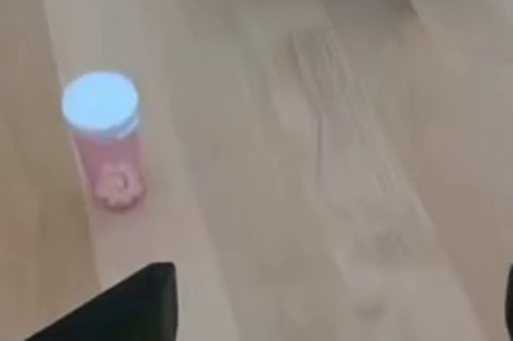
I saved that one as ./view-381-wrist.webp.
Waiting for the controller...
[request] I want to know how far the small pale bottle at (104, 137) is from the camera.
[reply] 9.1 inches
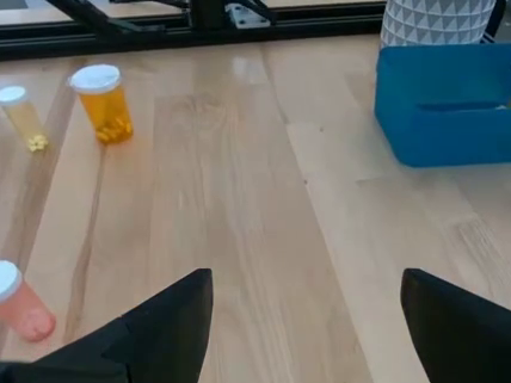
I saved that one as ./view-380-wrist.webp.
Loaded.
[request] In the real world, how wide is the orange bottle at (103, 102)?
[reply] 1.5 inches
